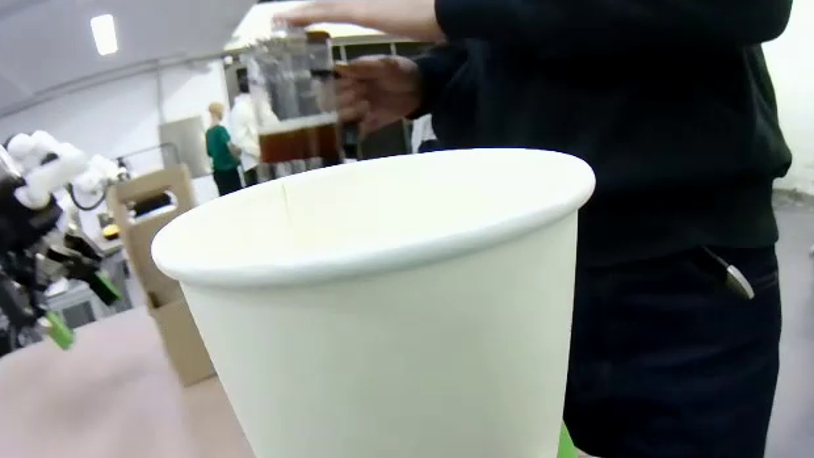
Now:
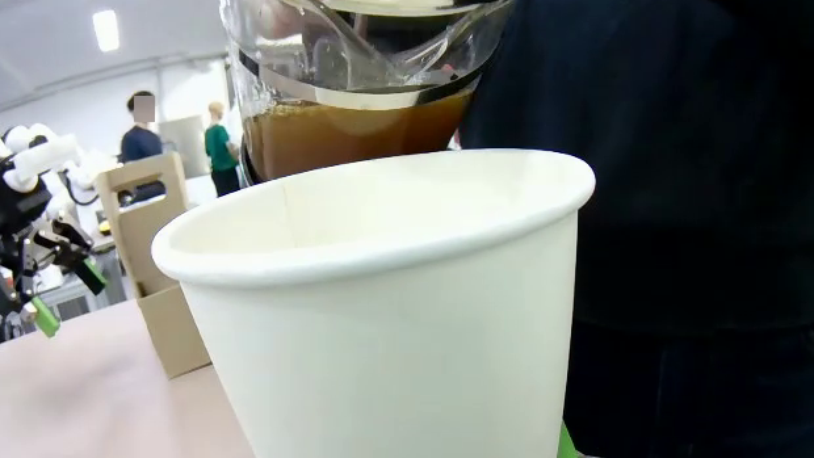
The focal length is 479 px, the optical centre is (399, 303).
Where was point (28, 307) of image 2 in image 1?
[42, 321]
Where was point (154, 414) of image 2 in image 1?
[168, 421]
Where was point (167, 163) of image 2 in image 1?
[176, 176]
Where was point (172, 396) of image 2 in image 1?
[187, 404]
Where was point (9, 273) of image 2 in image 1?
[22, 287]
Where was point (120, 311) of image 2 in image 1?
[128, 319]
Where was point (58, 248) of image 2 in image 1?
[71, 263]
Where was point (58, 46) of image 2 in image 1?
[56, 51]
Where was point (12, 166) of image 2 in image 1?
[23, 183]
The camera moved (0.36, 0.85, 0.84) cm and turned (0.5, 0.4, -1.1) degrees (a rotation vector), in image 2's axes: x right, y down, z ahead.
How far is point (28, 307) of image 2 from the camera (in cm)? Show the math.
Match in image 1: (42, 321)
Lens distortion: too large to triangulate
Depth: about 34.9 cm
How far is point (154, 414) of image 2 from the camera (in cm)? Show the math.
Match in image 1: (168, 421)
Lens distortion: too large to triangulate
Depth: about 39.5 cm
